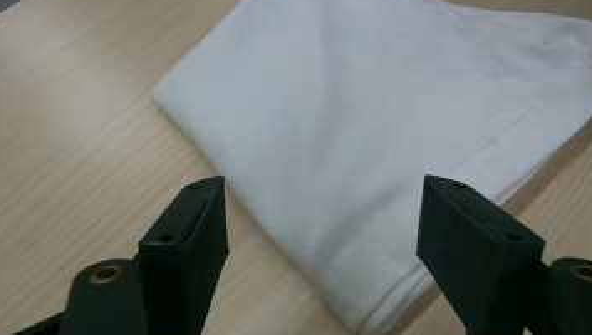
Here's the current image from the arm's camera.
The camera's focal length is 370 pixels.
Is the spot at pixel [483, 283] nearer to the camera than the spot at pixel [353, 17], or the other way round?

spot at pixel [483, 283]

At what distance from the camera does the spot at pixel [351, 285] appear? Measure in inches. Number only.

5.1

need distance the spot at pixel [267, 17] to the spot at pixel [160, 237]
Measure in inches. Number only.

6.6

Distance from camera to the spot at pixel [267, 17]: does it exceed 3.9 inches? Return a boolean.

true

Depth reading at the spot at pixel [19, 14]? Measure in inches. Number only.

13.3

Guess how far the spot at pixel [160, 237] is from the lens. Measure in inches. Number only.

2.8

Depth to the spot at pixel [12, 133], please. Measure in inches. Number only.

9.8

